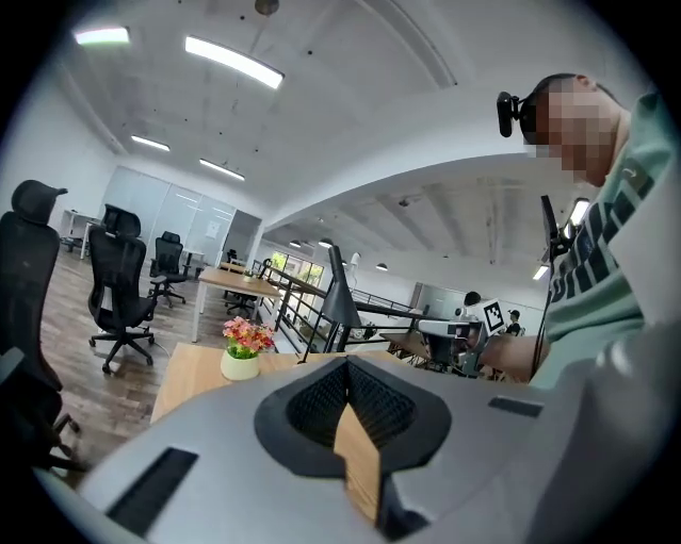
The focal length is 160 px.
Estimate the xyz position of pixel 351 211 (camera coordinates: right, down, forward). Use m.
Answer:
(0.352, -2.032, 5.158)

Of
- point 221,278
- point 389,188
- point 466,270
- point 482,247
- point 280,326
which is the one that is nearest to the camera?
point 389,188

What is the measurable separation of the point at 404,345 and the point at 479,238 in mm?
4455

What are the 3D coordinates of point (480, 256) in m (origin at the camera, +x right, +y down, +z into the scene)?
(4.969, -0.600, 4.630)

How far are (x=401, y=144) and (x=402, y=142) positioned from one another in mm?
34

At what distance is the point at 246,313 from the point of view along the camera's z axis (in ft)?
9.033

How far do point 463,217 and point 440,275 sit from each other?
121.82 inches

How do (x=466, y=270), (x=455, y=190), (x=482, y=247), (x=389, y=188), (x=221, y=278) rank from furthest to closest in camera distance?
(x=466, y=270) → (x=482, y=247) → (x=455, y=190) → (x=221, y=278) → (x=389, y=188)

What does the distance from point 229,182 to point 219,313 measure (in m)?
3.988

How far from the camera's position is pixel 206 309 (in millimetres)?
2259

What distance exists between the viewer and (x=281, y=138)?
2.829 m

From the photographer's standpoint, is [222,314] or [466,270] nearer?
[222,314]

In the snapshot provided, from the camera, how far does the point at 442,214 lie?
362.6 cm

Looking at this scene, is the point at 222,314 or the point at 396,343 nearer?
the point at 396,343

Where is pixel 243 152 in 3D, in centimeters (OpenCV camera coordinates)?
(-267.0, -330.5, 345.3)

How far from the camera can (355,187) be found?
162.4 cm

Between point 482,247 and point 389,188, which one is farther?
point 482,247

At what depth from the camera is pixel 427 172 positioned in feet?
3.429

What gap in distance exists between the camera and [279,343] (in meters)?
2.017

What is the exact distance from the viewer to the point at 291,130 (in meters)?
2.543

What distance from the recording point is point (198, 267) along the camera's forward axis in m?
3.755

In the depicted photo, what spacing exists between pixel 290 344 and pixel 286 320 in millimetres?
354

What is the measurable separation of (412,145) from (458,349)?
1.687 m
